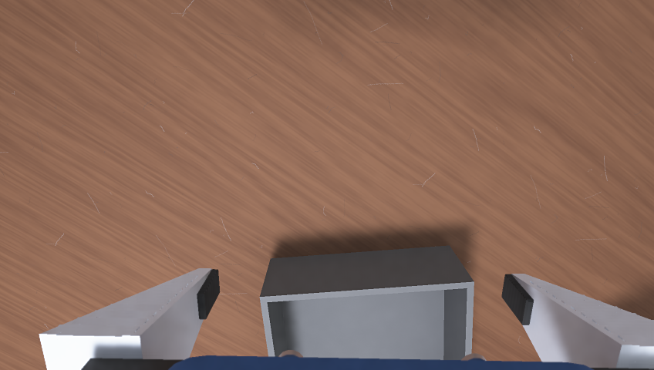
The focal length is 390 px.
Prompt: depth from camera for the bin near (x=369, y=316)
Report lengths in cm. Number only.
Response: 34.7

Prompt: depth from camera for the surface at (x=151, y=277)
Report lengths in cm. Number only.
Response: 33.8

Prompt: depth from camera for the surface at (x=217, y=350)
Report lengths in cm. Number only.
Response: 36.1

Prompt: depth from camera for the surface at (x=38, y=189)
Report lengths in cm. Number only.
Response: 31.4

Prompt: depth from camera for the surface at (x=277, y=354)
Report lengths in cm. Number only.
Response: 30.3

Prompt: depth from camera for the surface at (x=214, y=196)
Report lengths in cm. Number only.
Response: 31.6

